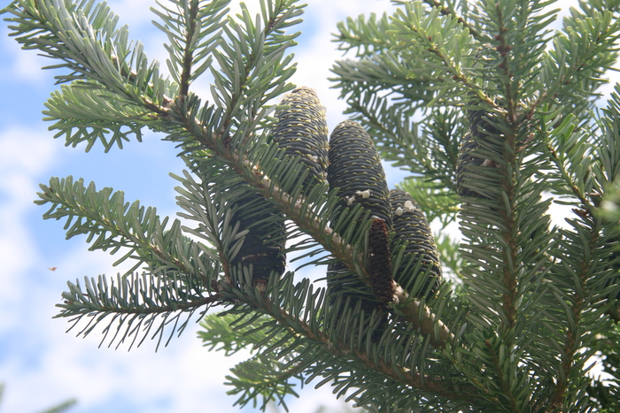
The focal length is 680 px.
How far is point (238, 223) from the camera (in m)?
0.333
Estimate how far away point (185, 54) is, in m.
0.304
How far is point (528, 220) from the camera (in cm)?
31.9
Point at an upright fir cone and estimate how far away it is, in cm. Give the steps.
Pixel: (355, 189)
Endpoints: (353, 304), (355, 122)
Apparent size = sqrt((355 - 353)^2 + (304 - 122)^2) = 182 px
Actual size: about 9.4 cm
Distance = focal length * actual size / apparent size = 680 * 9.4 / 182 = 35.1 cm
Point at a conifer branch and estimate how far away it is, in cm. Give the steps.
Pixel: (368, 359)
Endpoints: (264, 306), (469, 400)
Apparent size = sqrt((469 - 264)^2 + (400 - 306)^2) = 226 px
Actual size: about 10.8 cm
Distance = focal length * actual size / apparent size = 680 * 10.8 / 226 = 32.5 cm
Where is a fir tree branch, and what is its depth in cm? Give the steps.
Pixel: (318, 230)
Endpoints: (177, 113), (451, 339)
Apparent size = sqrt((451 - 177)^2 + (339 - 113)^2) = 355 px
Actual size: about 17.1 cm
Distance = focal length * actual size / apparent size = 680 * 17.1 / 355 = 32.8 cm
